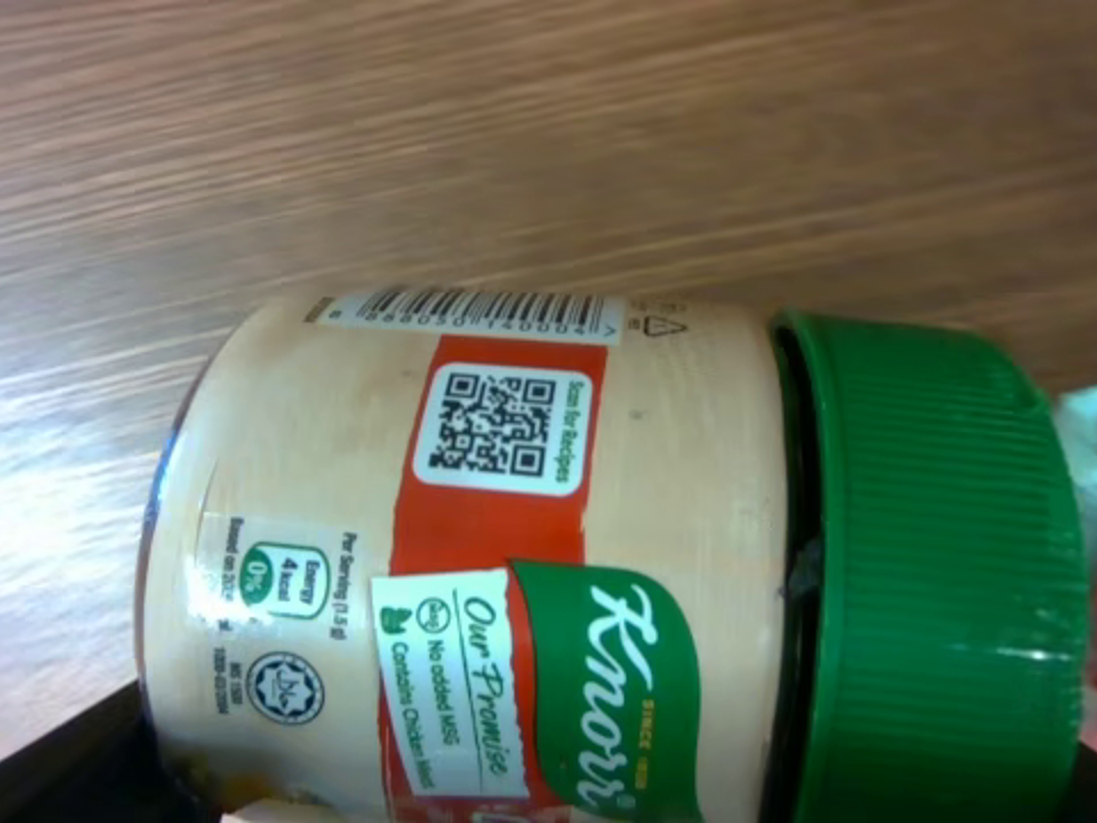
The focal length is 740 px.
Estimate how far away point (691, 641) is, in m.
0.061
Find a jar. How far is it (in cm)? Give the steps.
Location: (606, 558)
Opposite edges: (143, 549), (1082, 567)
Apparent size = sqrt((1082 - 143)^2 + (567 - 549)^2) = 939 px
Physical size ≈ 8.2 cm
Distance = focal length * physical size / apparent size = 740 * 8.2 / 939 = 6.5 cm
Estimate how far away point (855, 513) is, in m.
0.063
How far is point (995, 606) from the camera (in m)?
0.061
